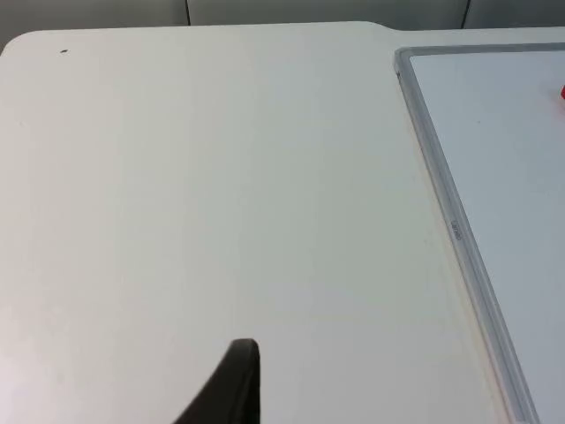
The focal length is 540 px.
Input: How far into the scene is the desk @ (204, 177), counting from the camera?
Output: roughly 535 millimeters
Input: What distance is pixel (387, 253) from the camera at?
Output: roughly 474 millimeters
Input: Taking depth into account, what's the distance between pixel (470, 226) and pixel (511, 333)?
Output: roughly 108 millimeters
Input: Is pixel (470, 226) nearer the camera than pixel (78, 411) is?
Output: no
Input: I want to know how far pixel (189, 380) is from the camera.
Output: roughly 399 millimeters
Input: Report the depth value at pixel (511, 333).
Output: roughly 421 millimeters
